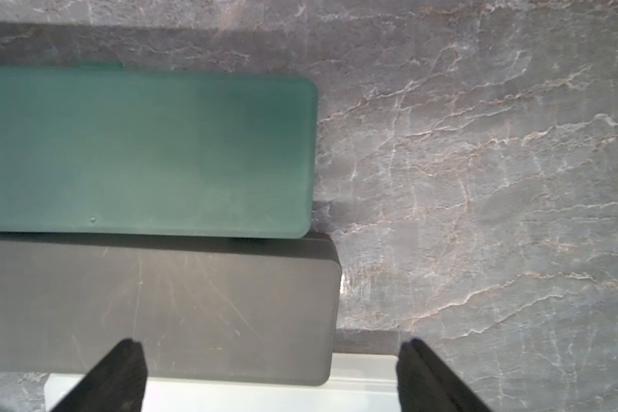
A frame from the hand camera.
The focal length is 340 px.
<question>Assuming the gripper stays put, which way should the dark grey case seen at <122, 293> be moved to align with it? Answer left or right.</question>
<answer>right</answer>
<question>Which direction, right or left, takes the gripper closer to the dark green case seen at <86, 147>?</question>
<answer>left</answer>
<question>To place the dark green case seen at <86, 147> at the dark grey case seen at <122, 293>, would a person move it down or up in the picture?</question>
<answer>down</answer>
